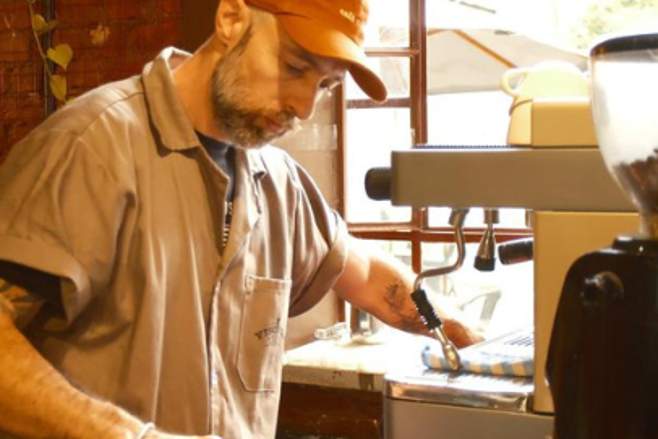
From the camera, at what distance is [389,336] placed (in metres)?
2.95

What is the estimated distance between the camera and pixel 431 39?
290 centimetres

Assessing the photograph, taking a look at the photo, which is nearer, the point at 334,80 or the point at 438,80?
the point at 334,80

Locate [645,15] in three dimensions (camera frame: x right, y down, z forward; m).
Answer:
(2.47, -1.60, 9.51)

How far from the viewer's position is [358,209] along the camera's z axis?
2.94m

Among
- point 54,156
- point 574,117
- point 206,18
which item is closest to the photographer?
point 574,117

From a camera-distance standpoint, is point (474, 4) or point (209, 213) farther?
point (474, 4)

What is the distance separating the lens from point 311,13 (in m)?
1.85

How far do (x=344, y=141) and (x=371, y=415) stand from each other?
0.67m

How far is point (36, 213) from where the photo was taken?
66.2 inches

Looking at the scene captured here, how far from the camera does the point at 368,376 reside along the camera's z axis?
2.59 m

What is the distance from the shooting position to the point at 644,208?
1063 mm

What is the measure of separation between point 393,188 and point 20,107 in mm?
1851

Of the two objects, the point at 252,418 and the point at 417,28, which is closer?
the point at 252,418

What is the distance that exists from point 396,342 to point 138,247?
48.0 inches

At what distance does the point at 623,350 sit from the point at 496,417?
0.45 metres

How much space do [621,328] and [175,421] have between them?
1025 mm

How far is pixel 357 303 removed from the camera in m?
2.29

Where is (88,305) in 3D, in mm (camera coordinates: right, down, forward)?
(-367, 131, 1789)

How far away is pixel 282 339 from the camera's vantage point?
2048 mm

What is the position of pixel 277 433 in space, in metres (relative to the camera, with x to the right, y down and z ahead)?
(-0.12, 0.49, 2.72)

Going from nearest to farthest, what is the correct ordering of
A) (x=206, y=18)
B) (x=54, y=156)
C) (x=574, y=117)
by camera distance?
(x=574, y=117)
(x=54, y=156)
(x=206, y=18)

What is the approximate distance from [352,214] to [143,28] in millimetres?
682
